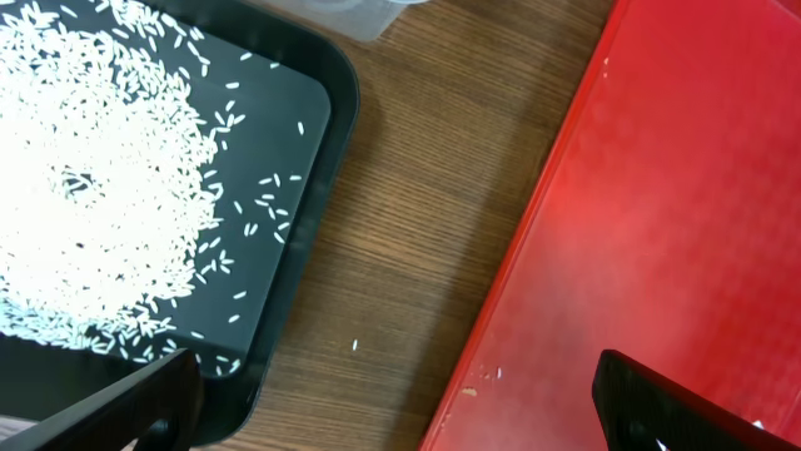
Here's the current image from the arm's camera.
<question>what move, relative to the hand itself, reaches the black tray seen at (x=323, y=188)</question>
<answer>left: 1.5 in, up: 0.0 in, forward: 4.7 in</answer>
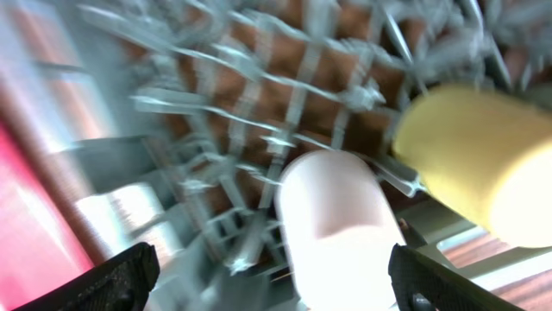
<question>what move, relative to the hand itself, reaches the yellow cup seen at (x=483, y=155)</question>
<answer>right: 3.8 in, up: 0.7 in, forward: 1.8 in</answer>
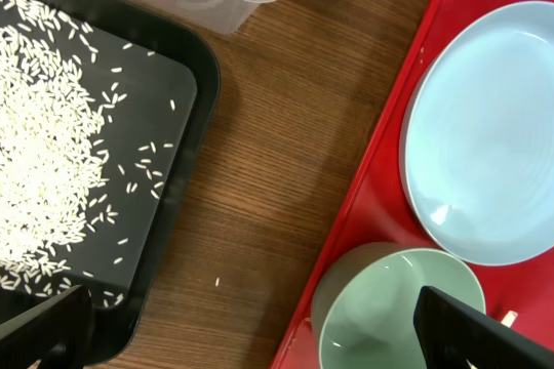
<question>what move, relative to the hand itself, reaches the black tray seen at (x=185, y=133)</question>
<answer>left: 1.7 in, up: 0.4 in, forward: 5.0 in</answer>
